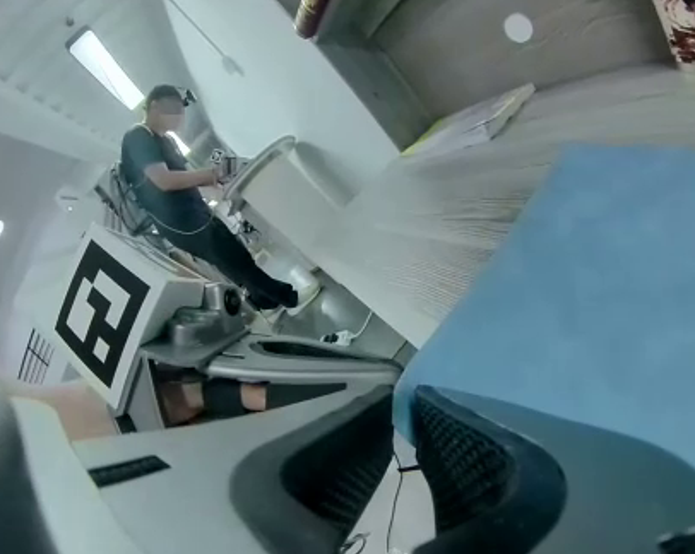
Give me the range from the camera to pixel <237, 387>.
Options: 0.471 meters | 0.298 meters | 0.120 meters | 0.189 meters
0.120 meters
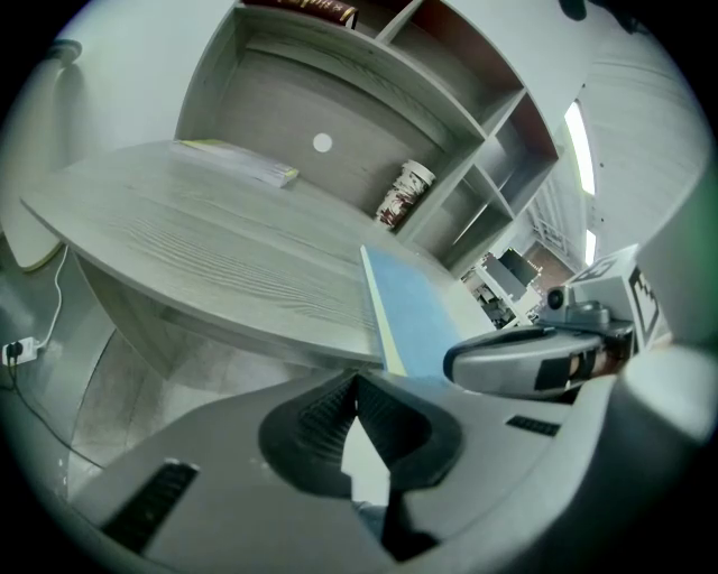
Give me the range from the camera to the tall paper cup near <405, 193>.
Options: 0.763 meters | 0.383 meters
0.383 meters
